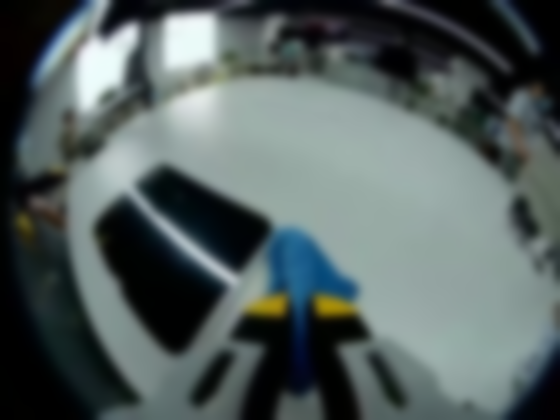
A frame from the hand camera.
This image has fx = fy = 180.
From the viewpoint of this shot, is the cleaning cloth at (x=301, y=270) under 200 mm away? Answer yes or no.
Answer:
Yes
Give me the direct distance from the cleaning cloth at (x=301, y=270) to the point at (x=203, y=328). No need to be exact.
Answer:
About 87 mm
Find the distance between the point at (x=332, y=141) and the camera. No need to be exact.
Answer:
About 314 mm
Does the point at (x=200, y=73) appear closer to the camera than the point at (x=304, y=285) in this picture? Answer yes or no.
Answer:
No
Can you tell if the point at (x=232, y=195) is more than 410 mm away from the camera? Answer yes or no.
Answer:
No
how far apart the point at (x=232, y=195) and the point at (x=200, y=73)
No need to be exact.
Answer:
About 4935 mm
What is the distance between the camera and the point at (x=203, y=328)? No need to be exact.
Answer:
About 106 mm
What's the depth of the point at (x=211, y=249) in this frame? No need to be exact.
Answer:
About 151 mm
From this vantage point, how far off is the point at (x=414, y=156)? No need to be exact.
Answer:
About 330 mm
